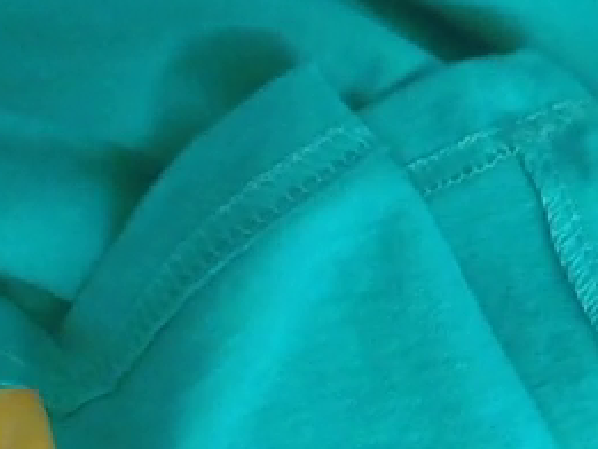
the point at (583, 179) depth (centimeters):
16
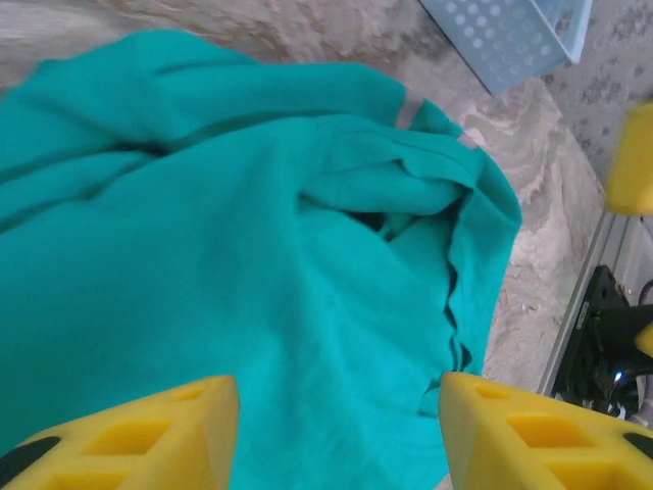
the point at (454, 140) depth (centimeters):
22
